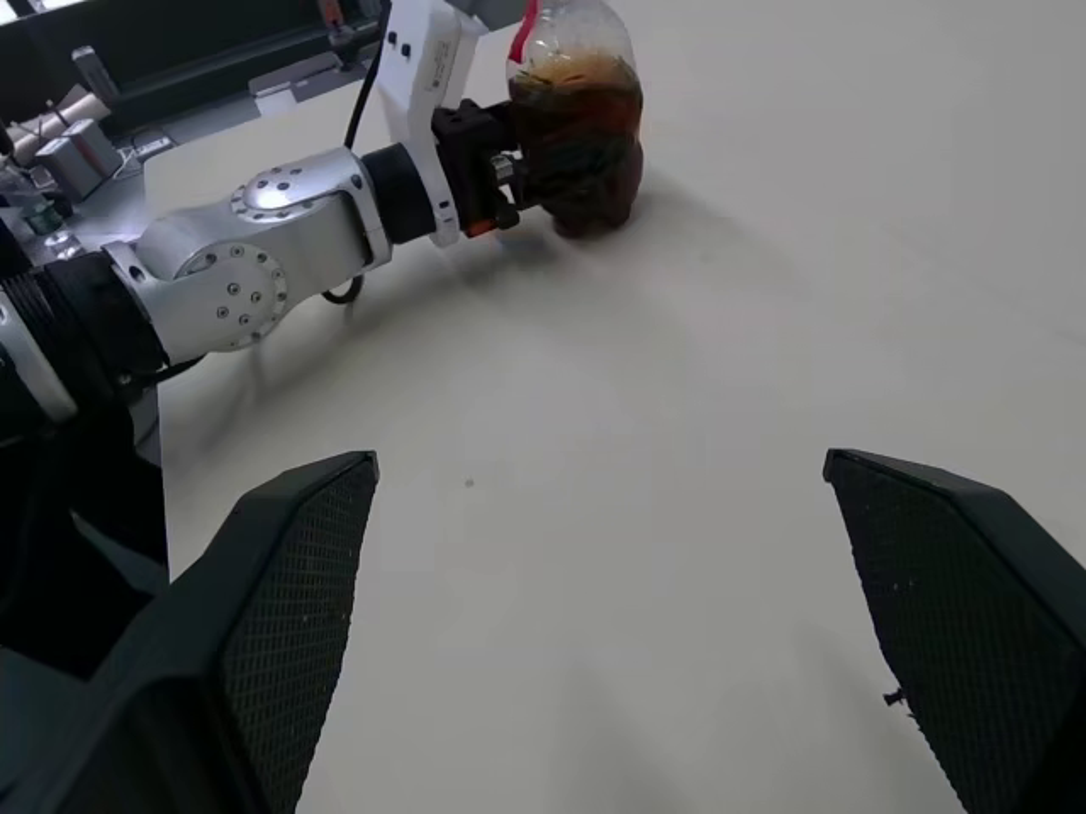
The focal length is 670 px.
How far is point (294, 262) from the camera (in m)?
0.325
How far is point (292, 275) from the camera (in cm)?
32.8
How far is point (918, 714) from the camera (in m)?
0.079
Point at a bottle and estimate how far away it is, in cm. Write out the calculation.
Location: (570, 72)
Edge pixels: (513, 118), (640, 118)
Size in the image = 640 - 513 = 127 px
Real size ≈ 6.9 cm
Depth = focal length · real size / size in the image = 670 · 6.9 / 127 = 36.4 cm
